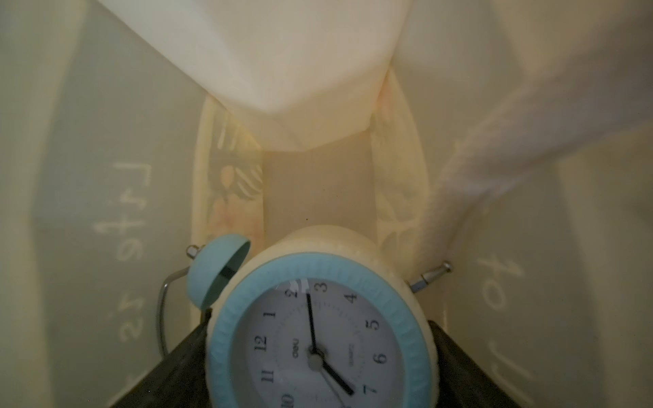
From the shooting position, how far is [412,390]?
68mm

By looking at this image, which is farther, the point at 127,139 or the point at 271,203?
the point at 271,203

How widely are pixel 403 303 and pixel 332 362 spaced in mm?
31

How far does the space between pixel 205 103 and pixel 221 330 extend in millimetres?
108

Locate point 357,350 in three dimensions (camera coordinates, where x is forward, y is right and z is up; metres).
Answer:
(0.076, 0.013, -0.045)

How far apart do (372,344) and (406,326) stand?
0.014 meters

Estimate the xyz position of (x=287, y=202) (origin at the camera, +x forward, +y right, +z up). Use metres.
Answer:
(0.197, -0.026, 0.001)

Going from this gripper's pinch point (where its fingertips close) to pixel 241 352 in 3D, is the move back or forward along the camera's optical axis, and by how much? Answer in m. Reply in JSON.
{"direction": "back", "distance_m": 0.018}

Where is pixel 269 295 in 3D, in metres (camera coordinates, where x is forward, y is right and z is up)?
(0.076, -0.016, -0.029)

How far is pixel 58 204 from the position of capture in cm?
6.9

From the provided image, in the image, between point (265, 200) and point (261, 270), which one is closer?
point (261, 270)

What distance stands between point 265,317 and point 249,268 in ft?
0.057

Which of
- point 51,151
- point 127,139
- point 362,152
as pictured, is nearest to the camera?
point 51,151

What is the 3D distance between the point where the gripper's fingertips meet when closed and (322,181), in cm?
12.2

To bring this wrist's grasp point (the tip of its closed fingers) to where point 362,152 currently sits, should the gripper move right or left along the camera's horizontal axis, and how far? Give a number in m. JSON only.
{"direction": "right", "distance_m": 0.037}

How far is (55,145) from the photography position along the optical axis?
0.068 meters

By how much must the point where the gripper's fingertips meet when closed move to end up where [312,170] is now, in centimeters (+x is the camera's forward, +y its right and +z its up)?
(10.1, -0.6, 7.7)

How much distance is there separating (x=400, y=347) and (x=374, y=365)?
1.2cm

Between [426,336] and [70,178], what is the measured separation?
0.119m

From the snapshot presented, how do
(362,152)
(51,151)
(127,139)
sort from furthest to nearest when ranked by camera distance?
1. (362,152)
2. (127,139)
3. (51,151)

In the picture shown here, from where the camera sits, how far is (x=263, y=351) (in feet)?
0.259

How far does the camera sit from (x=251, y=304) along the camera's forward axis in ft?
0.241

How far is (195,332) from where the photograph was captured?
0.082 m

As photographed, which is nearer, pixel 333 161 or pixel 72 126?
pixel 72 126

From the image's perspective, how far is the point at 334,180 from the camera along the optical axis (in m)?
0.196

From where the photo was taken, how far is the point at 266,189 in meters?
0.197

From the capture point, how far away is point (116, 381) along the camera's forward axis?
82 millimetres
